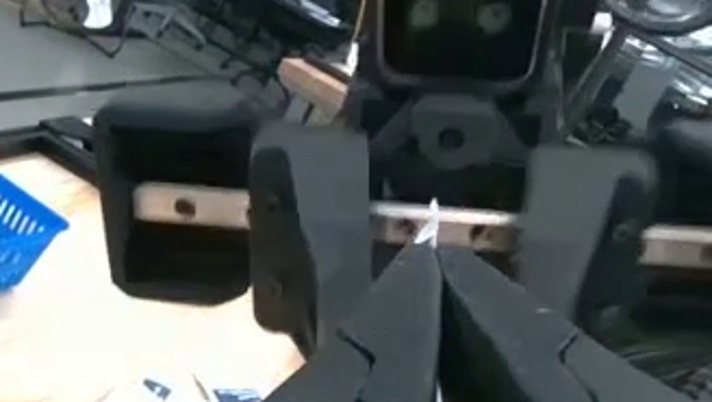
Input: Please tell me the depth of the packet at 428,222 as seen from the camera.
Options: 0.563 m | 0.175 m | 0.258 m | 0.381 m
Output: 0.175 m
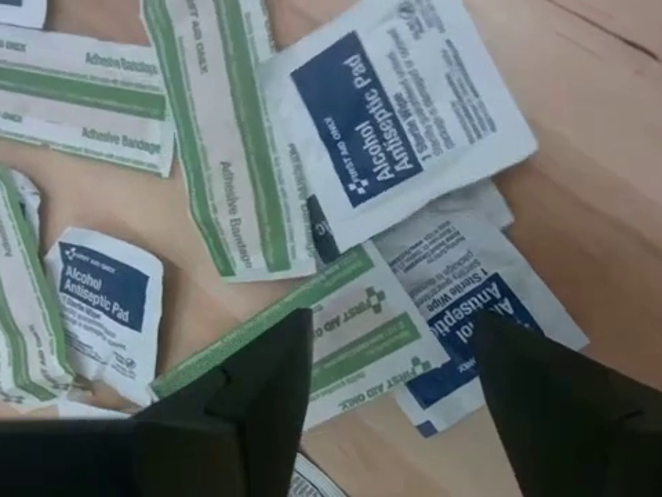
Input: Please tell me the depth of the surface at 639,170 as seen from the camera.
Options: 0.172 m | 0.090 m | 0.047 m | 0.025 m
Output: 0.090 m
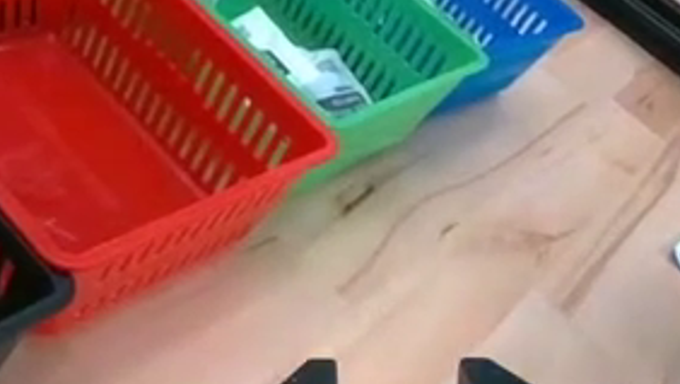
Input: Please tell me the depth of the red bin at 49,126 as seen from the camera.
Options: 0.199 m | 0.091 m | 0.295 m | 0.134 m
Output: 0.295 m
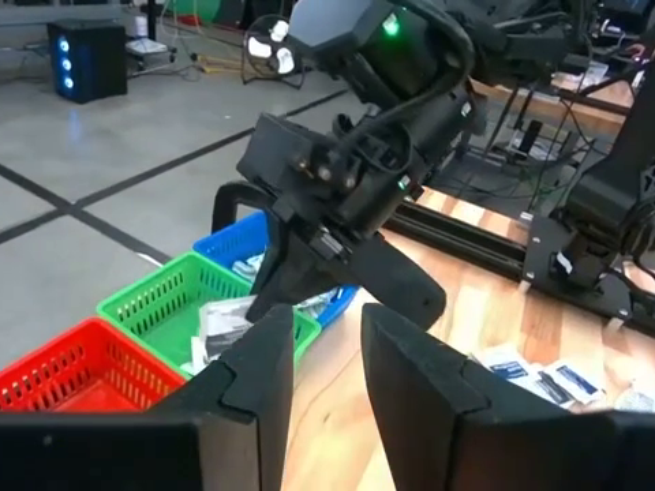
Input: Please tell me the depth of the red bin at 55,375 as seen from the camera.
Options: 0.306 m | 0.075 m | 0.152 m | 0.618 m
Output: 0.306 m
